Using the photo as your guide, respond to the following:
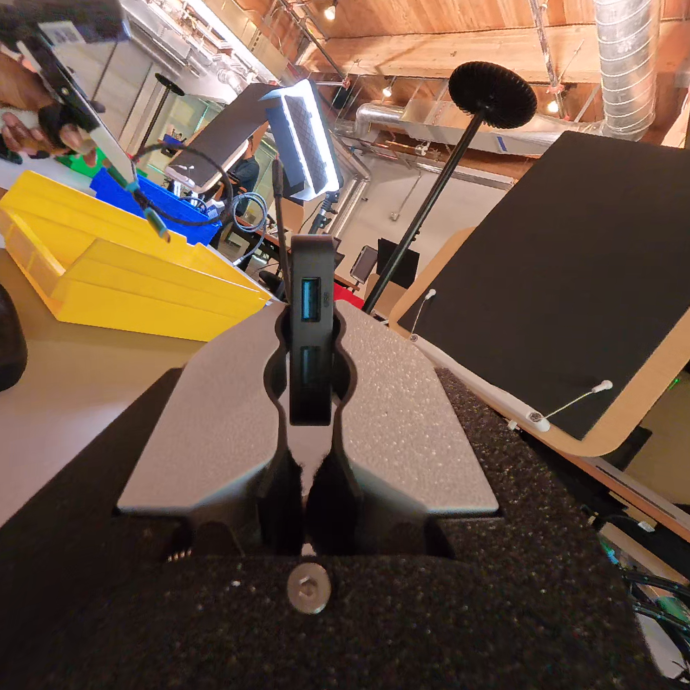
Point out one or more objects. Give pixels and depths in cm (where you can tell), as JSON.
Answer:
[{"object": "black switch", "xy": [310, 332], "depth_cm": 11.2}, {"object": "blue bin", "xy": [169, 207]}, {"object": "cable", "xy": [217, 192]}, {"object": "yellow bin", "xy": [130, 274], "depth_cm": 38.5}, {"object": "black board", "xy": [584, 284], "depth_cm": 52.5}]

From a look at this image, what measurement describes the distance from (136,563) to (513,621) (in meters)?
0.05

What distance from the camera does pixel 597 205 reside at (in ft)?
1.86

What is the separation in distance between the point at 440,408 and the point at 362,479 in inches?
1.03

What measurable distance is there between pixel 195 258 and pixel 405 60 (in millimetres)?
4381

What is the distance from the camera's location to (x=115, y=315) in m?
0.41

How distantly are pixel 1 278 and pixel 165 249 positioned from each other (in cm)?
26.6

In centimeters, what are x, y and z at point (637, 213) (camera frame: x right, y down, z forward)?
(39.7, -18.1, 54.0)

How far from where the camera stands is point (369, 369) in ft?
0.31

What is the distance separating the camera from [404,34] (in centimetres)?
396.9

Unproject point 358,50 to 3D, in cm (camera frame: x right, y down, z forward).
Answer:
(14.5, -350.5, 433.8)

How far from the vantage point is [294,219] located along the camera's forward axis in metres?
3.02

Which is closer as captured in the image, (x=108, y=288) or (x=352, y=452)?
(x=352, y=452)

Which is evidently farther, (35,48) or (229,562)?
(35,48)

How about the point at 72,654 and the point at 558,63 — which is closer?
the point at 72,654

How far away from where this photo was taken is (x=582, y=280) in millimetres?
528

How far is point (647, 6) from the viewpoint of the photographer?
1855 mm

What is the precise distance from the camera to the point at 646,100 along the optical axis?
2.39m
